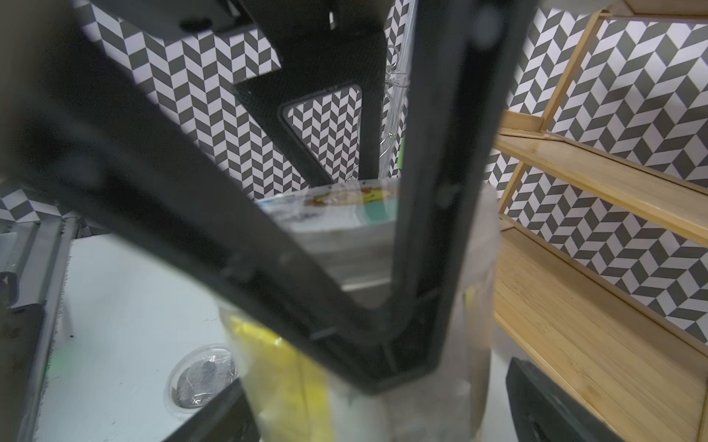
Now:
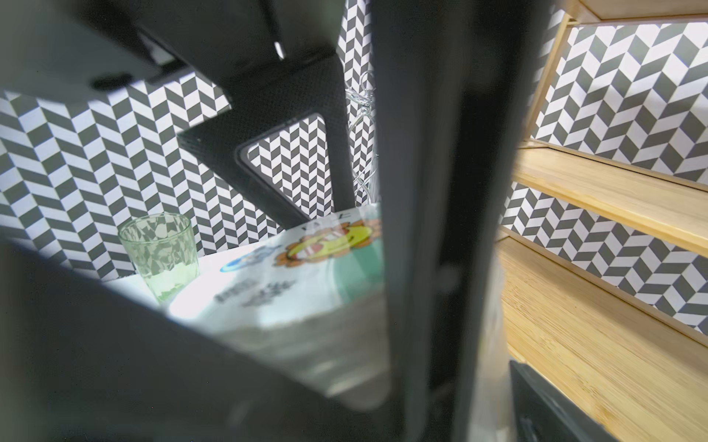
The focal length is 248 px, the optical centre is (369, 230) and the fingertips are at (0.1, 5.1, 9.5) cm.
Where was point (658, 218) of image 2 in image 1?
[668, 210]
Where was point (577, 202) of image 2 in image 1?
[590, 189]
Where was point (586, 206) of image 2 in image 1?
[598, 193]
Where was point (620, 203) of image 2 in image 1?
[632, 194]
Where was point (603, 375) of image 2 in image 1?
[593, 360]
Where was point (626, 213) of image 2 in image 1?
[637, 202]
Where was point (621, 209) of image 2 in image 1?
[633, 199]
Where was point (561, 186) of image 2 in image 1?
[576, 173]
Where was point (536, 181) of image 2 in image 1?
[550, 166]
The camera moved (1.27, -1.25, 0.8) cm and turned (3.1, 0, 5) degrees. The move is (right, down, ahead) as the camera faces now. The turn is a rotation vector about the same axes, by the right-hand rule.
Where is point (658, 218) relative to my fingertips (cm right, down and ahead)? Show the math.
In image 1: (668, 210)
Lens distortion: small
Without the rotation = (668, 210) rotated by (-3.1, 0, -5) degrees = (664, 198)
Parallax in y = 198 − 218 = -20 px
Pixels from centre = 198 − 230 = -32 px
Depth = (focal length × move down − pixels from centre × move ahead) ÷ parallax = (248 × (-1.25) − (-32) × 0.8) ÷ (-20) = (-310 − (-25.6)) ÷ (-20) = -284.4 ÷ (-20) = 14.2 cm
Right of the camera = (x − centre x) × depth ÷ focal length = (658 − 369) × 14.2 ÷ 248 = 16.5 cm
Down from the camera = (y − centre y) × depth ÷ focal length = (218 − 230) × 14.2 ÷ 248 = -0.7 cm
Offset = (right, down, depth) − fingertips = (16.5, -0.7, 14.2) − (0.1, 5.1, 9.5) = (16.4, -5.8, 4.7) cm
Between the fingers? no
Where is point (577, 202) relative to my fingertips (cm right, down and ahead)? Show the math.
In image 1: (590, 189)
Lens distortion: small
Without the rotation = (590, 189) rotated by (-3.1, 0, -5) degrees = (584, 184)
Parallax in y = 184 − 202 = -18 px
Pixels from centre = 184 − 230 = -46 px
Depth = (focal length × move down − pixels from centre × move ahead) ÷ parallax = (248 × (-1.25) − (-46) × 0.8) ÷ (-18) = (-310 − (-36.8)) ÷ (-18) = -273.2 ÷ (-18) = 15.2 cm
Right of the camera = (x − centre x) × depth ÷ focal length = (577 − 369) × 15.2 ÷ 248 = 12.7 cm
Down from the camera = (y − centre y) × depth ÷ focal length = (202 − 230) × 15.2 ÷ 248 = -1.7 cm
Offset = (right, down, depth) − fingertips = (12.7, -1.7, 15.2) − (0.1, 5.1, 9.5) = (12.6, -6.8, 5.7) cm
Between the fingers? no
